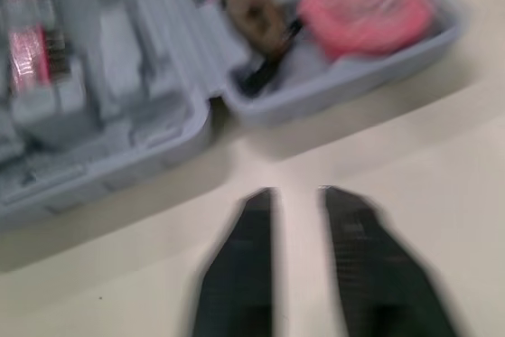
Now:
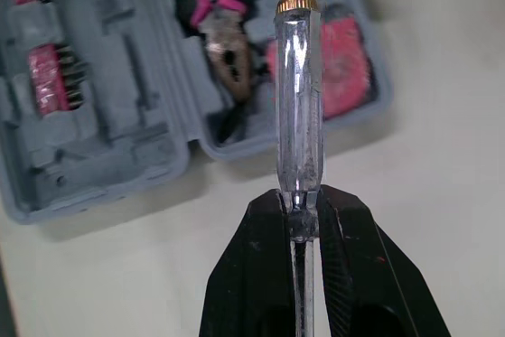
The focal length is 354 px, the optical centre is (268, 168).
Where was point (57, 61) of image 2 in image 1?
[43, 40]
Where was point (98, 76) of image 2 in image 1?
[92, 50]
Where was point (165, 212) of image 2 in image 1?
[173, 207]
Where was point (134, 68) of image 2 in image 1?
[137, 37]
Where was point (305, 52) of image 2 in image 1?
moved
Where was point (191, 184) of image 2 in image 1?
[210, 165]
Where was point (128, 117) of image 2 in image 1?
[126, 83]
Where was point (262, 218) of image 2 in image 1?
on the gripper
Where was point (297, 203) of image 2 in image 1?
moved
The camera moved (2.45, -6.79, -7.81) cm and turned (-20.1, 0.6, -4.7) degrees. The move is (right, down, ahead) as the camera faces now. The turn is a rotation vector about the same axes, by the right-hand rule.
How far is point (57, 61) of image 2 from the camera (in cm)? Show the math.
Match in image 1: (43, 40)
Lens distortion: small
Without the rotation = (43, 40) rotated by (20.1, -0.6, 4.7) degrees = (2, -156)
Disparity in y = -156 - 61 = -217 px
Pixels from centre = -156 - 168 = -324 px
Depth = (focal length · move down - pixels from centre · move ahead) / disparity = (354 · (-6.79) - (-324) · (-7.81)) / (-217) = (-2403.66 - 2530.44) / (-217) = -4934.1 / (-217) = 22.7 cm
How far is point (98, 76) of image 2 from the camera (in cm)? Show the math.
Match in image 1: (92, 50)
Lens distortion: small
Without the rotation = (92, 50) rotated by (20.1, -0.6, 4.7) degrees = (66, -135)
Disparity in y = -135 - 76 = -211 px
Pixels from centre = -135 - 168 = -303 px
Depth = (focal length · move down - pixels from centre · move ahead) / disparity = (354 · (-6.79) - (-303) · (-7.81)) / (-211) = (-2403.66 - 2366.43) / (-211) = -4770.09 / (-211) = 22.6 cm
